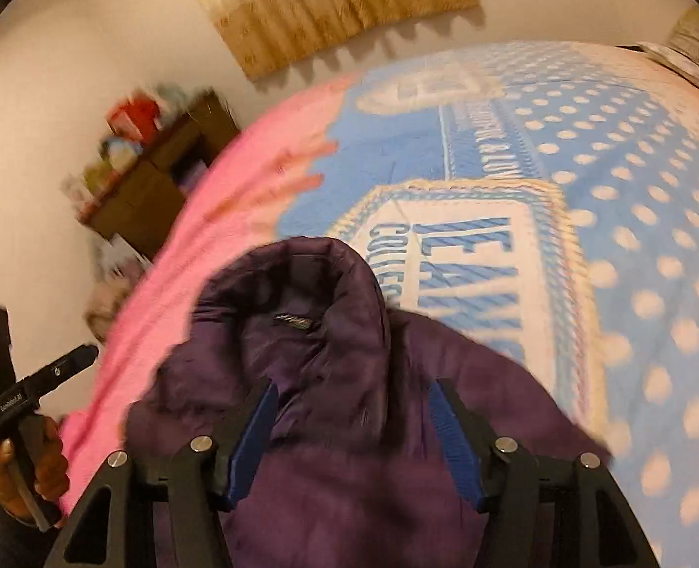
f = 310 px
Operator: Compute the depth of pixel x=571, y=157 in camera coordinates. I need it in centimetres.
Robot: 30.5
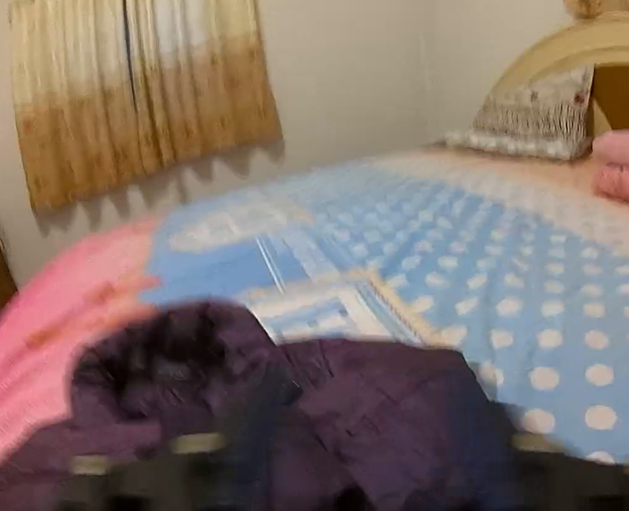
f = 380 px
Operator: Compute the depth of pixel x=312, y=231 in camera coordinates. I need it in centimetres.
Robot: 76.7
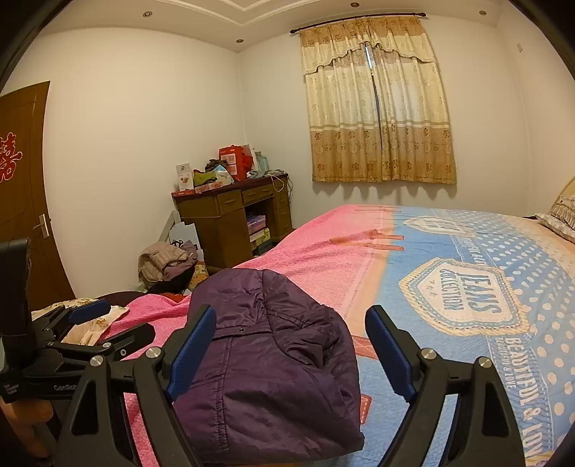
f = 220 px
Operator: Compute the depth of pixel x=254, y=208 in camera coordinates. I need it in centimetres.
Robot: 216.4
